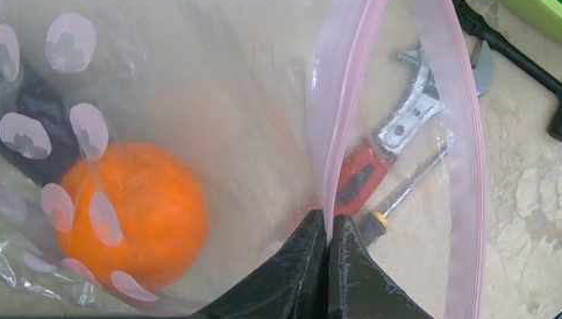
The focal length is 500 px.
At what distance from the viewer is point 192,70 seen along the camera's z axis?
0.356 m

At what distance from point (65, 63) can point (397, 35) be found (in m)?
0.239

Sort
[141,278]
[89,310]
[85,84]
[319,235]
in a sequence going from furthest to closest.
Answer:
1. [89,310]
2. [85,84]
3. [141,278]
4. [319,235]

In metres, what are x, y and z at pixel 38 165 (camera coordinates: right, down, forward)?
(-0.151, 0.003, 0.343)

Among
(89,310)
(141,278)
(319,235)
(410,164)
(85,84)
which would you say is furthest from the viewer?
(410,164)

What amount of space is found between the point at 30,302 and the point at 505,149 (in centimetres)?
37.9

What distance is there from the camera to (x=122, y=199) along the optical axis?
0.271m

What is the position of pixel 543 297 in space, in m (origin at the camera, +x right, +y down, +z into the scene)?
(0.239, 0.127, 0.432)

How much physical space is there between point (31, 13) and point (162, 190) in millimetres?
165

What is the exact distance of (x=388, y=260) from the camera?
1.329 ft

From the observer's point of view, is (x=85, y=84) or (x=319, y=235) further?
(x=85, y=84)

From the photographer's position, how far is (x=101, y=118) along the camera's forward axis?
336 mm

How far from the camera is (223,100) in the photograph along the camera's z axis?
355mm

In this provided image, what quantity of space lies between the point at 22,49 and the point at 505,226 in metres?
0.391

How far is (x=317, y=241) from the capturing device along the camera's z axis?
0.378 ft

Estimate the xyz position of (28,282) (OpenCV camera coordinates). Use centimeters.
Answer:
(-16.6, 8.1, 36.6)

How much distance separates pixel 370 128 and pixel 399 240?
0.095 meters

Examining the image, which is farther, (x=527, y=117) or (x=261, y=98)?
(x=527, y=117)

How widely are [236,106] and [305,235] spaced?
0.809 ft

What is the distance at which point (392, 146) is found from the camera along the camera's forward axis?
15.30 inches

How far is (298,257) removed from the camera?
0.104 meters

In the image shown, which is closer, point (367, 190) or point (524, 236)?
point (367, 190)

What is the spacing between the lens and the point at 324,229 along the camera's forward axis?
4.92 inches
